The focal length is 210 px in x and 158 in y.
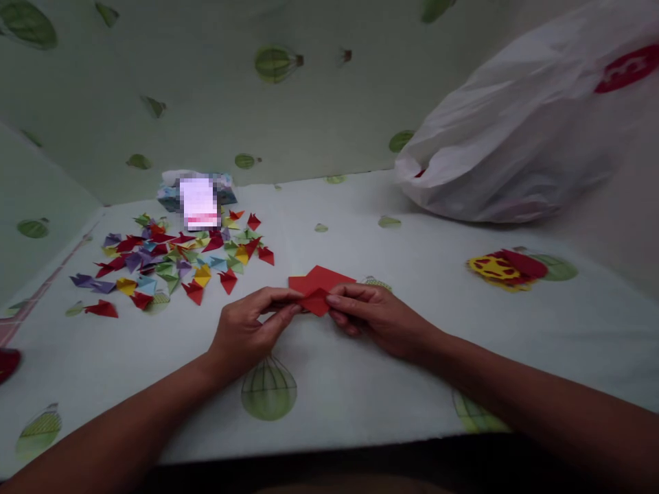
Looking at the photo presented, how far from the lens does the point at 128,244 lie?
35.7cm

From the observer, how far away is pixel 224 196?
1.541 ft

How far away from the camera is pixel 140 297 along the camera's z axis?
10.86 inches

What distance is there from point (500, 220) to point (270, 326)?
1.455 feet

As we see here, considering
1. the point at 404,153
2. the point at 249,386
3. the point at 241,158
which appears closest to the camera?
the point at 249,386

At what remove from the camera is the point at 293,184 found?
1.881 feet

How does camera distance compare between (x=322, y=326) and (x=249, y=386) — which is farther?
(x=322, y=326)

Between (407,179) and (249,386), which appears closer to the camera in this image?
(249,386)

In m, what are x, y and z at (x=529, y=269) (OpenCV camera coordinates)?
(0.284, 0.045, 0.391)

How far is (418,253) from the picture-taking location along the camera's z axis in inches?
16.07

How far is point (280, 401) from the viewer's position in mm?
221

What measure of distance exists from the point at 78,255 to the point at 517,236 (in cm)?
85.5

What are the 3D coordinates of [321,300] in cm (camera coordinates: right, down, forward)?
(-1.1, 8.2, 25.1)

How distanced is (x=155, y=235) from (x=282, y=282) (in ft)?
1.046

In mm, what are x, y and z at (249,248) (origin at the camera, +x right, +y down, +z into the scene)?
(-146, 3, 372)

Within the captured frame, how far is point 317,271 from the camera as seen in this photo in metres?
0.354

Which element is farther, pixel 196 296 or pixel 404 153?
pixel 404 153

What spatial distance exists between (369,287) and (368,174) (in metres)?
0.490

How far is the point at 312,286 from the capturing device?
0.328m

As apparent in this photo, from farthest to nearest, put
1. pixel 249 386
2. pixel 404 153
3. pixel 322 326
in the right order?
pixel 404 153 > pixel 322 326 > pixel 249 386

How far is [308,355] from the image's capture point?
0.259 meters

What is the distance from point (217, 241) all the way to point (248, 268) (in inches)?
4.31

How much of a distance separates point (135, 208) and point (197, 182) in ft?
0.642
